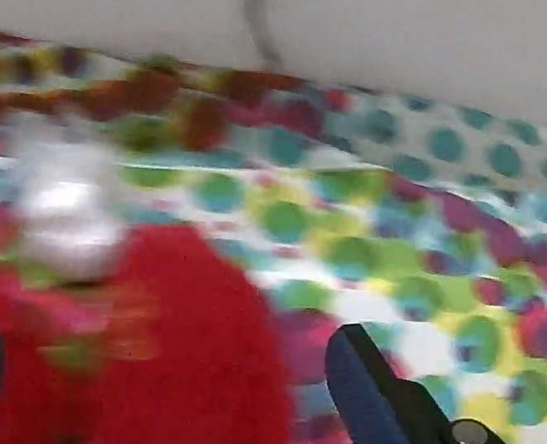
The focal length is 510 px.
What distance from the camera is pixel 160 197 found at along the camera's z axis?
22.9cm

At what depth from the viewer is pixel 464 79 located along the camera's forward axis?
10.98 inches

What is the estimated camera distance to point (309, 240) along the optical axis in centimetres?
22.4

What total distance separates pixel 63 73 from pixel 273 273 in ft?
0.570

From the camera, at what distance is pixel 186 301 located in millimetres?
137

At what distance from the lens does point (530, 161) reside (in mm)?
277

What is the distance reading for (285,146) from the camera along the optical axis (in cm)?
24.3

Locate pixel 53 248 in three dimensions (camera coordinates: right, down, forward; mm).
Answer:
(-83, 11, 180)

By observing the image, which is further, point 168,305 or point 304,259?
point 304,259

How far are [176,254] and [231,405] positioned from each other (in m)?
0.047

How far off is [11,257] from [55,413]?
0.085m

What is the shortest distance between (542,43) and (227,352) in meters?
0.251

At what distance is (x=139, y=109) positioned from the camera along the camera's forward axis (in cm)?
26.2

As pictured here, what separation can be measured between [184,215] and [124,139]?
6.0 cm

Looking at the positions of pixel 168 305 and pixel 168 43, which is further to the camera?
pixel 168 43

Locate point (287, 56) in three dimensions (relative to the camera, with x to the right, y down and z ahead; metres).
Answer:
(0.010, -0.092, 0.275)

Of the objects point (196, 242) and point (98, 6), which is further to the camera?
point (98, 6)

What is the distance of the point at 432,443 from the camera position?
7.7 cm

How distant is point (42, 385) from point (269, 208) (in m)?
0.129

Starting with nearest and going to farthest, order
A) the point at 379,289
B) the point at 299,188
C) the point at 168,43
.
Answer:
the point at 379,289
the point at 299,188
the point at 168,43

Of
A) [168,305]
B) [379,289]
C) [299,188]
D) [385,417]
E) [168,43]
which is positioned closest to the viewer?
[385,417]

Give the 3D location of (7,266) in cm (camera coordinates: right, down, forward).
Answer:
(-11.3, 2.0, 19.5)

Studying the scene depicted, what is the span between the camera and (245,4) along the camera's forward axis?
0.825ft
